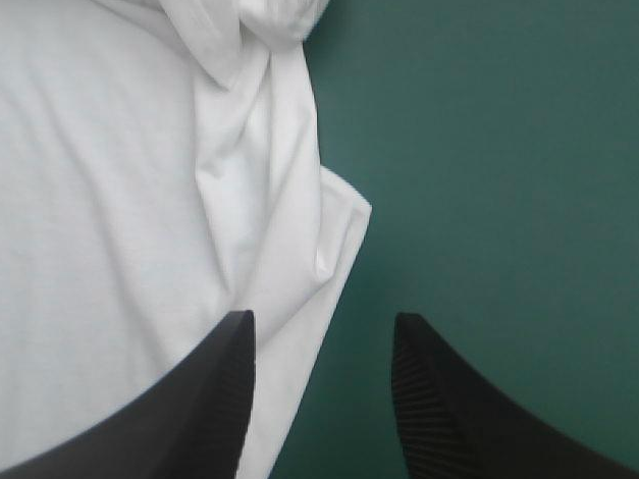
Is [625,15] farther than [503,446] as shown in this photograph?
Yes

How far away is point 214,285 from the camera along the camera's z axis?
30.1 cm

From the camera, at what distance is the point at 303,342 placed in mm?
301

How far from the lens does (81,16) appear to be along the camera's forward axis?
314 millimetres

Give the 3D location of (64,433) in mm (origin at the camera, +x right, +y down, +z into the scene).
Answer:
(-147, 112, 298)

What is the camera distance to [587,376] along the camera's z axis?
0.298m

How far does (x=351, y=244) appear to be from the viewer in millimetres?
304

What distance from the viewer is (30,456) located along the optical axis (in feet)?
0.993

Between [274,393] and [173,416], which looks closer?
[173,416]

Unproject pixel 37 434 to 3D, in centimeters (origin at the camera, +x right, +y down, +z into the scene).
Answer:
(-16.2, 11.2, 29.7)

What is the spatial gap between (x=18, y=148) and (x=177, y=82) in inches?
4.18

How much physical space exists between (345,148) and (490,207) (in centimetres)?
9.4

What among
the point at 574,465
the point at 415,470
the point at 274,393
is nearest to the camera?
the point at 574,465

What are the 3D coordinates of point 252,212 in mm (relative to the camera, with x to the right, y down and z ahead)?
(-41, -16, 305)

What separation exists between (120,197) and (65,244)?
0.043 meters

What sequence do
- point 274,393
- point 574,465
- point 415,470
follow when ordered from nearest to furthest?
point 574,465
point 415,470
point 274,393

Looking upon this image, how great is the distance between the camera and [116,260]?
30.1 centimetres

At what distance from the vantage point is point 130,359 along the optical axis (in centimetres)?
29.7

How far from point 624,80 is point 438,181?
0.422ft

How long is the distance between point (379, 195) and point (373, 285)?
0.181 ft

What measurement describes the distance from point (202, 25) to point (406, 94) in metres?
0.126

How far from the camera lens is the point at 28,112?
0.313 meters
